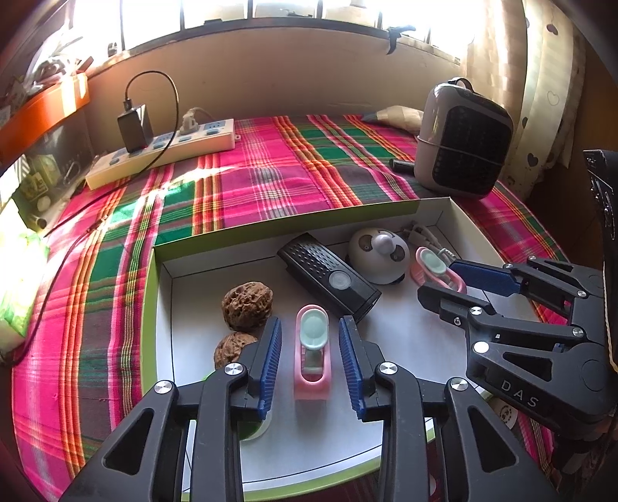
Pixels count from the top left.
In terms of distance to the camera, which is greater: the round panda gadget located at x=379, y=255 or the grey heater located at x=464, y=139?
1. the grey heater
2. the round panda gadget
1.
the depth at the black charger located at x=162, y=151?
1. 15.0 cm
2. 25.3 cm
2.
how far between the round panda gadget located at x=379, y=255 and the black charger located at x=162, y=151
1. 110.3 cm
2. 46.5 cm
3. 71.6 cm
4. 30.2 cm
4.
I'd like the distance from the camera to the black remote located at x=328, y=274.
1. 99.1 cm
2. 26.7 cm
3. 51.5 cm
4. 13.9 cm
4.
